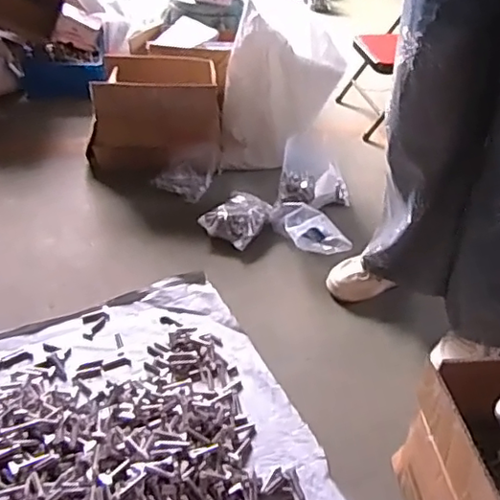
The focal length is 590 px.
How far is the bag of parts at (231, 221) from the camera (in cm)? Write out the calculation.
Endpoints: (256, 196), (216, 238)
Physical size ≈ 15.3 cm
Size in the image = sqrt((256 - 216)^2 + (238 - 196)^2) = 58 px
Depth = focal length * physical size / size in the image = 590 * 15.3 / 58 = 155.6 cm
